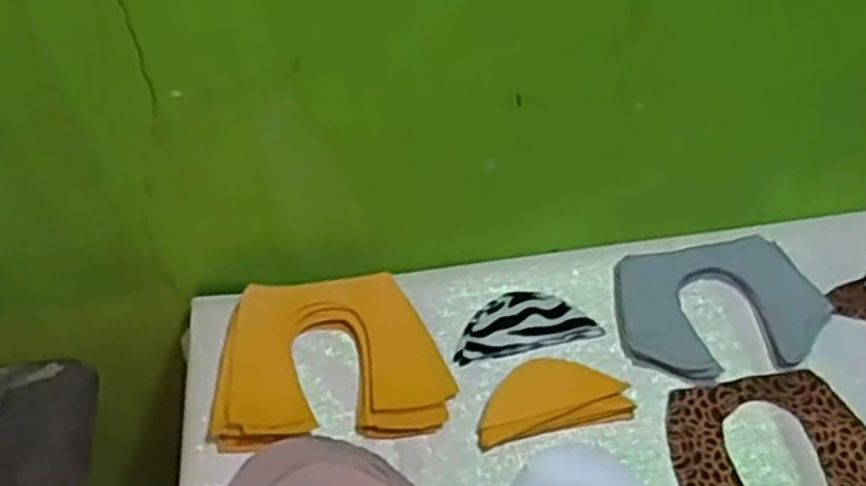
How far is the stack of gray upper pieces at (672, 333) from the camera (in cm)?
68.5
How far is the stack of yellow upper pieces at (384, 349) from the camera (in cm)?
65.7
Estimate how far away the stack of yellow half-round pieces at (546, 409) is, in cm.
64.0
